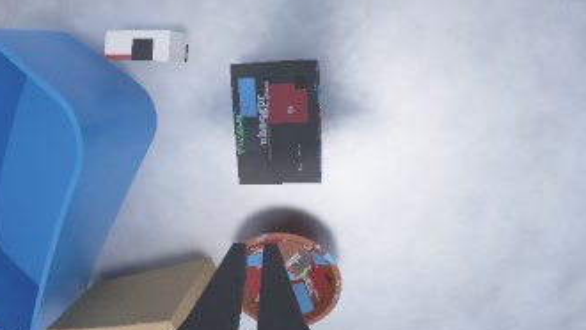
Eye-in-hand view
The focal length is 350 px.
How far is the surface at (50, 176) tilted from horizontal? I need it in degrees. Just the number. 0
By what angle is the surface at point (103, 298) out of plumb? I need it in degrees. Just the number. 0
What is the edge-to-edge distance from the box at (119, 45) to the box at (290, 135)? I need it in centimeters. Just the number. 4.8
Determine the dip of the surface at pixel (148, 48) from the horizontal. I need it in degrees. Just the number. 0
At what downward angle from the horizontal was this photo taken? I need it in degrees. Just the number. 74
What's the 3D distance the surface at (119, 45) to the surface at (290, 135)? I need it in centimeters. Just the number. 14.9
